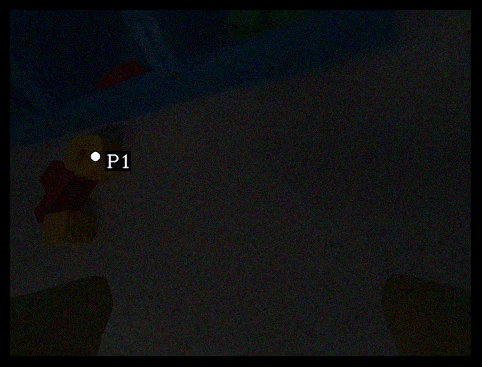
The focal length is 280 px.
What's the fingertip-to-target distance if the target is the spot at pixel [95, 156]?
245mm

